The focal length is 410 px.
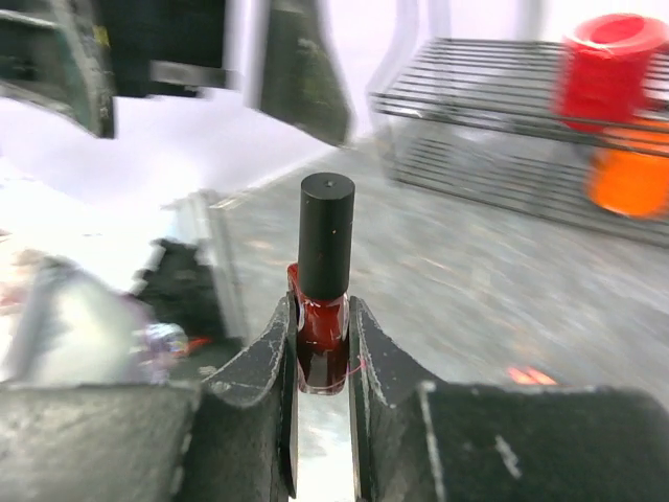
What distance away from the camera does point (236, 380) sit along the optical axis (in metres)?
0.080

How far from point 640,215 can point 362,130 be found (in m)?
0.478

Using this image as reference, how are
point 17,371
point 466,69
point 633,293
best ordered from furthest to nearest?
point 466,69 → point 17,371 → point 633,293

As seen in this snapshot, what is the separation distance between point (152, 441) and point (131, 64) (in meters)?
0.182

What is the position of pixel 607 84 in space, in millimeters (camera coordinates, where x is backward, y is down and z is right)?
(-388, -161, 264)

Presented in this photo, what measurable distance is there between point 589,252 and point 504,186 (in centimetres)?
15.1

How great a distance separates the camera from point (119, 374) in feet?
1.900

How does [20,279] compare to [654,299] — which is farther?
[20,279]

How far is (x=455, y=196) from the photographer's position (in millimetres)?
617

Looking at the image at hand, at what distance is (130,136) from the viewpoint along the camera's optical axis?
68.6cm

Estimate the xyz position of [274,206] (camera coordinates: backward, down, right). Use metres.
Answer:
(-0.720, -0.079, -0.102)

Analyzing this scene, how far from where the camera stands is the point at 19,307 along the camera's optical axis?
2.209 ft

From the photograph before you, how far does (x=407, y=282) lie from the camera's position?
1.792 feet

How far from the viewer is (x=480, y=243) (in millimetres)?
553

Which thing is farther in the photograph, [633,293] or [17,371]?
[17,371]

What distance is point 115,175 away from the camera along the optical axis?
723 mm

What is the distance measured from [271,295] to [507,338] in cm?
32.0

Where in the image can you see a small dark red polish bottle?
[321, 337]
